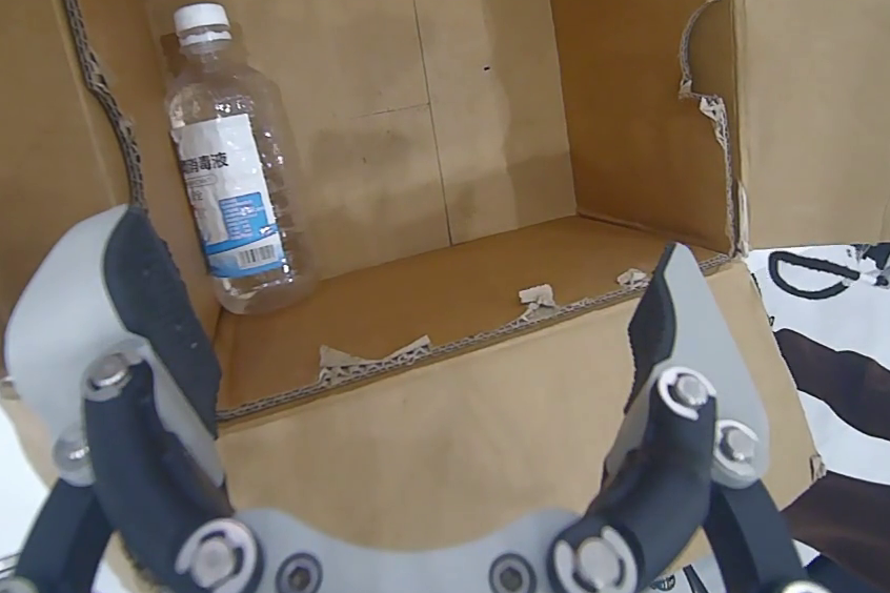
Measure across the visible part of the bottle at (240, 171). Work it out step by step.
Physical span ≈ 18.7 cm
Opposite edges: (198, 3), (275, 308)
Apparent span = √((275 - 198)² + (308 - 3)²) = 315 px
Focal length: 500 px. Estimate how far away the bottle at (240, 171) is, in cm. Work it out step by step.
Depth = focal length × physical span / apparent span = 500 × 18.7 / 315 = 29.7 cm
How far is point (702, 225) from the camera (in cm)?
29.5
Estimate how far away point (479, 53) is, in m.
0.378
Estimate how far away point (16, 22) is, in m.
0.157
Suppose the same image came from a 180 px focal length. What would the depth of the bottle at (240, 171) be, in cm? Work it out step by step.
Depth = focal length × physical span / apparent span = 180 × 18.7 / 315 = 10.7 cm
